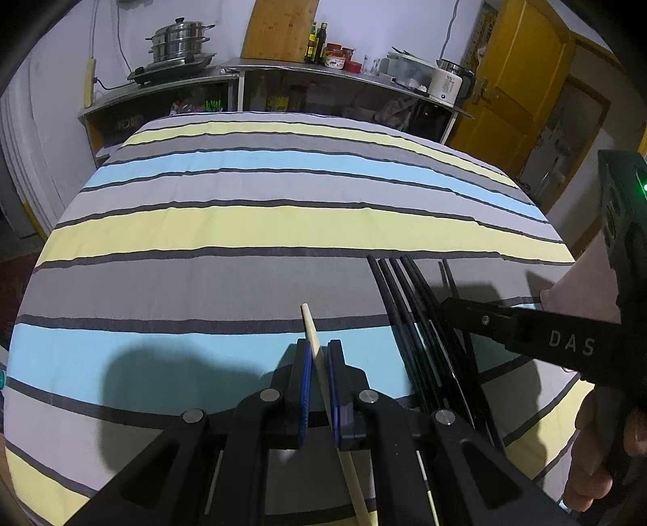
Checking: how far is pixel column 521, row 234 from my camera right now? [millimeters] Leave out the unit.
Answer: 260
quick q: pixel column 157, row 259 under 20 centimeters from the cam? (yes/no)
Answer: Yes
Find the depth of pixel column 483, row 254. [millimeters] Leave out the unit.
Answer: 203
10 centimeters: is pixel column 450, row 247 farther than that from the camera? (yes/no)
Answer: Yes
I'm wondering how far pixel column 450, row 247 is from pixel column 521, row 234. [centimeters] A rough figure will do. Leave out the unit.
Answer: 18
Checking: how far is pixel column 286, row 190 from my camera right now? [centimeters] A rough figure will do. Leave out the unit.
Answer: 20
